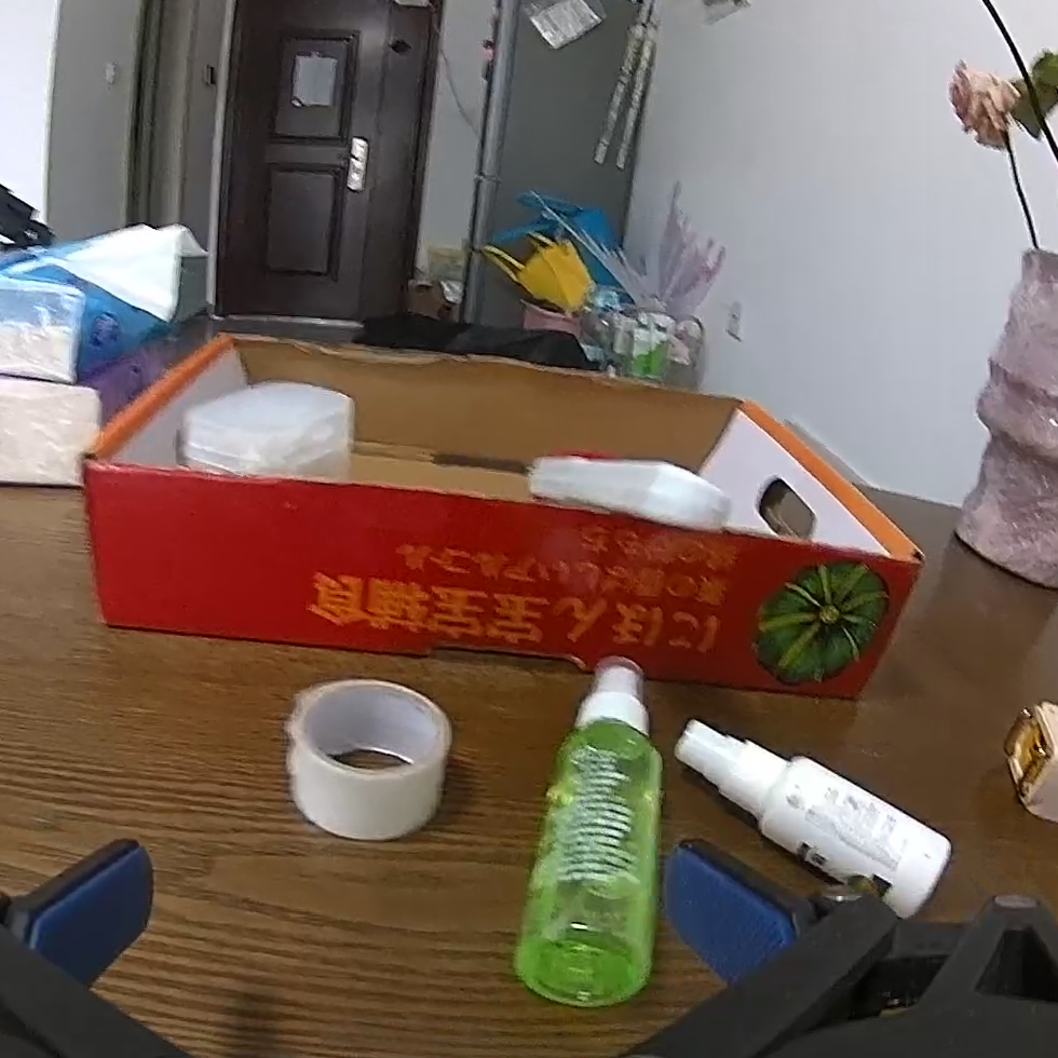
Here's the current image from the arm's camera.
| the white bottle at (x=814, y=813) depth from viewpoint | 22.2 centimetres |
| farther item, the green spray bottle at (x=586, y=945) vs the white container at (x=274, y=428) | the white container |
| width across the green spray bottle at (x=586, y=945) | 3.0 centimetres |
